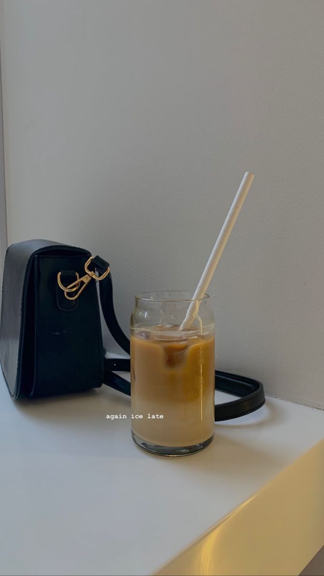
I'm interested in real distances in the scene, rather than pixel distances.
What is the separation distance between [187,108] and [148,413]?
1.30 feet

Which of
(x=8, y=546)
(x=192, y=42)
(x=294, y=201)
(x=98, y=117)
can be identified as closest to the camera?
(x=8, y=546)

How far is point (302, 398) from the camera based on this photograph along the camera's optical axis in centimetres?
49

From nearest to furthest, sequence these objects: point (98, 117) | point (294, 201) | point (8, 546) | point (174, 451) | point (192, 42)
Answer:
point (8, 546) < point (174, 451) < point (294, 201) < point (192, 42) < point (98, 117)

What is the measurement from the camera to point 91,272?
52 centimetres

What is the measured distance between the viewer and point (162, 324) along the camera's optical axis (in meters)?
0.43

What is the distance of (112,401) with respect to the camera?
1.76 ft

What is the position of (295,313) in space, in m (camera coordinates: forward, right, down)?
(0.49, 0.15, 0.03)

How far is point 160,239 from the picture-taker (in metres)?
0.62

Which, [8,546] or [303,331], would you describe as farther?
[303,331]

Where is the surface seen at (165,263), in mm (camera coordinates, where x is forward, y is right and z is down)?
(617, 6, -35)

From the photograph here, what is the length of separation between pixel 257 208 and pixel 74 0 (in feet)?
1.73

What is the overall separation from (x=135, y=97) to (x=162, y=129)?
0.08 metres

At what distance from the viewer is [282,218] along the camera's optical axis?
487 millimetres

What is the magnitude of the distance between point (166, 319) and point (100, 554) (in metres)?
0.22

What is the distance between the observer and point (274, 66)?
1.58 ft

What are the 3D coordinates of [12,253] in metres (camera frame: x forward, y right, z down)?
(0.62, -0.22, -0.05)

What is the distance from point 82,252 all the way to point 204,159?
7.7 inches

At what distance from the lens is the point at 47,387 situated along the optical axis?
0.51 meters

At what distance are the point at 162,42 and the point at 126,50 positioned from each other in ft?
0.26

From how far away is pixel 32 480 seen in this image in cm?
35

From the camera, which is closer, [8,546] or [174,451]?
[8,546]
